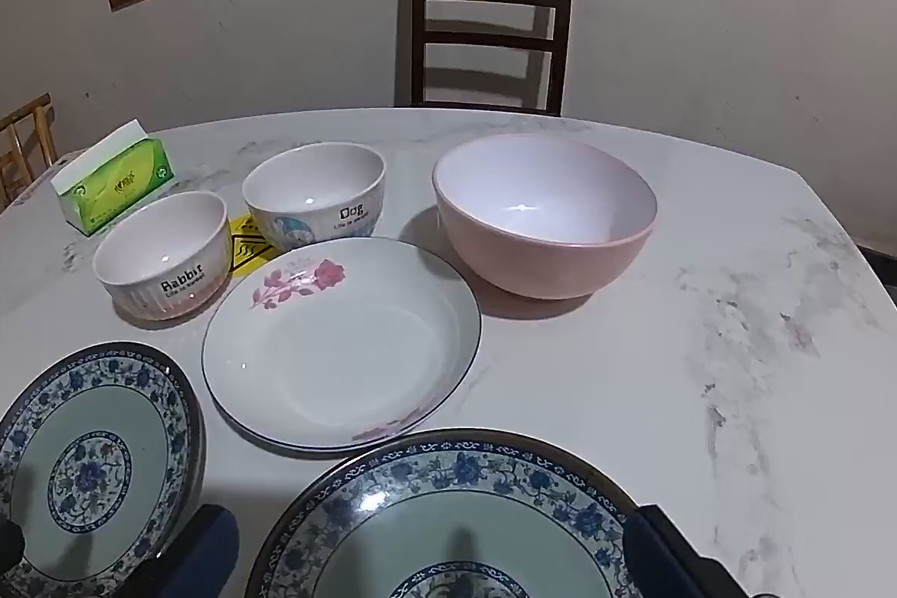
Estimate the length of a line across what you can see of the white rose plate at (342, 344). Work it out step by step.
True span ≈ 16.9 cm
Opposite edges: (209, 392), (473, 296)
Span in the image = sqrt((473 - 209)^2 + (392 - 296)^2) = 281 px
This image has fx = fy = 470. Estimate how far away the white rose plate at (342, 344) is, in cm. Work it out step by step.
Distance from the camera = focal length * true span / span in the image = 470 * 16.9 / 281 = 28.3 cm
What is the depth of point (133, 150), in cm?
42.5
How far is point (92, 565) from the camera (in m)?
0.198
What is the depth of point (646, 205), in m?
0.280
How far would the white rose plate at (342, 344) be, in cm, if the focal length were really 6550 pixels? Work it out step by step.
Distance from the camera = focal length * true span / span in the image = 6550 * 16.9 / 281 = 393.9 cm
